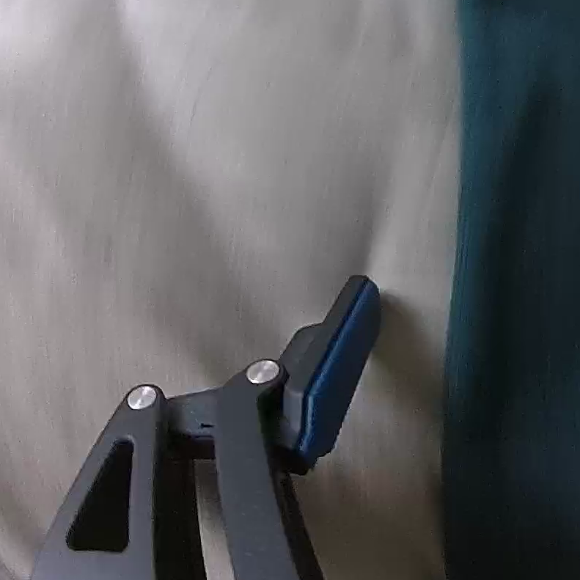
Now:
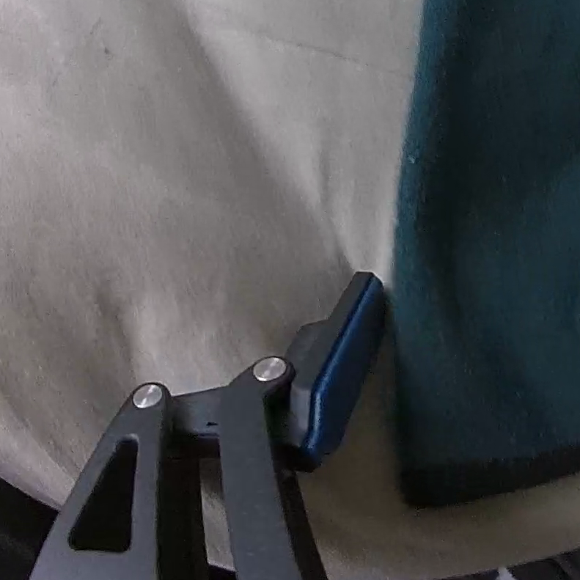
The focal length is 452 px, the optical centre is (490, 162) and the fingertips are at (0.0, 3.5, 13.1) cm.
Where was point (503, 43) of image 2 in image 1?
[547, 200]
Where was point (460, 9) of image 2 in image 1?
[501, 167]
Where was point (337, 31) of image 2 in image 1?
[363, 213]
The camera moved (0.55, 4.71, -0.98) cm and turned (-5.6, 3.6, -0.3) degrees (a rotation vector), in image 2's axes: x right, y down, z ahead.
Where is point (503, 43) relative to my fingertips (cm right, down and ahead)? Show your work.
Match in image 1: (547, 200)
Lens distortion: small
Corrected for the turn = (547, 200) rotated by (5.6, -3.6, 0.3) degrees = (518, 156)
Shift in y = 156 - 43 = 113 px
Pixels from centre = 156 - 162 = -6 px
Depth = (focal length * move down - pixels from centre * move ahead) / shift = (452 * 4.71 - (-6) * (-0.98)) / 113 = (2128.92 - 5.88) / 113 = 2123.04 / 113 = 18.8 cm
Right of the camera ~ 0.5 cm
Down from the camera ~ -5.1 cm
From the fingertips = (right, down, depth) - fingertips = (0.5, -5.1, 18.8) - (0.0, 3.5, 13.1) = (0.5, -8.6, 5.7) cm
Between the fingers? no
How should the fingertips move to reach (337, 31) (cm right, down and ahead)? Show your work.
Match in image 1: (363, 213)
Lens distortion: too large to triangulate
Depth ~ 14.3 cm
Right of the camera ~ -5.2 cm
Down from the camera ~ -4.4 cm
From the fingertips = (right, down, depth) - fingertips = (-5.2, -4.4, 14.3) - (0.0, 3.5, 13.1) = (-5.2, -7.9, 1.2) cm
Between the fingers? no
